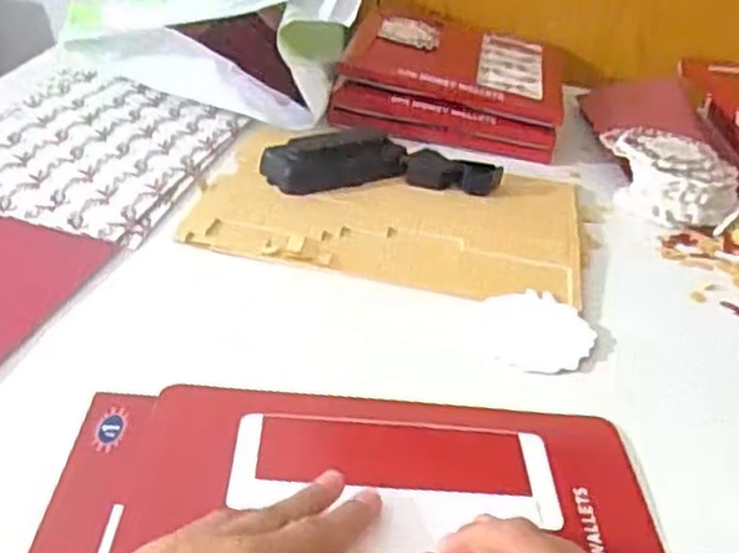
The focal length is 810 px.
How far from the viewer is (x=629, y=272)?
21.52 inches

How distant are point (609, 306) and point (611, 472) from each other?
0.500ft

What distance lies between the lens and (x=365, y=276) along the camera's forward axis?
0.503m

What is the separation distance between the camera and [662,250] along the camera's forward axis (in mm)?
582

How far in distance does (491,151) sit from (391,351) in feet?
0.987

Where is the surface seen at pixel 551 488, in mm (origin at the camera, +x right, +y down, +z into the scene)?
(82, 96, 370)

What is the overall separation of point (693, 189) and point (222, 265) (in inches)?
13.49

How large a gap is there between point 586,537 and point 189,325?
0.235 metres

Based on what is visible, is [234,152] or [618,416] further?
[234,152]

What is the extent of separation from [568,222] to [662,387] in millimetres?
172

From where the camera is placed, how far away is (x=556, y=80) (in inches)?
28.64

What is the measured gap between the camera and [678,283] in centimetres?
54.2

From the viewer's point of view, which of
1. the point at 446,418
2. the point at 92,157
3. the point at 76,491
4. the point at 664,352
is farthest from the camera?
the point at 92,157

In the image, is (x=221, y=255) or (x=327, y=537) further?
(x=221, y=255)

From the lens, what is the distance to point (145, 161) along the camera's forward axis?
0.596 m

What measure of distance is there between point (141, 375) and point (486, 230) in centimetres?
25.9

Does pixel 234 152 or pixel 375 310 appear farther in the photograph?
pixel 234 152

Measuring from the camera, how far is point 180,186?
1.867ft

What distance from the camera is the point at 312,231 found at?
1.753 ft

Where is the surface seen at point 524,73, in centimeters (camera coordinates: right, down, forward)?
(14.1, -18.5, 73.8)

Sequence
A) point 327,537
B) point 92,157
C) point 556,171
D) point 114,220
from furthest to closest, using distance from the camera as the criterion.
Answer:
1. point 556,171
2. point 92,157
3. point 114,220
4. point 327,537

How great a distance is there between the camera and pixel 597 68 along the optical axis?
886mm

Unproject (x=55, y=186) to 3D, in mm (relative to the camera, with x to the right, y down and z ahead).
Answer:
(-215, -62, 551)
